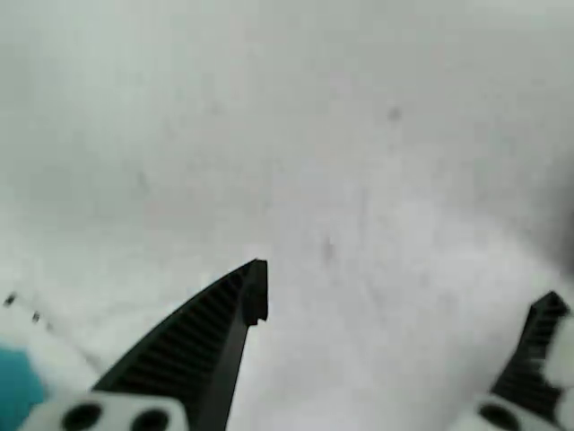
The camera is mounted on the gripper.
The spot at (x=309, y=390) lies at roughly 0.21 m from the camera.
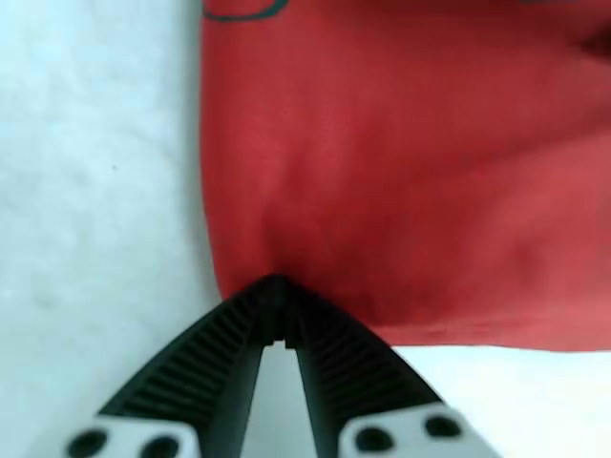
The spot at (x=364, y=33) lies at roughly 0.12 m from the camera.
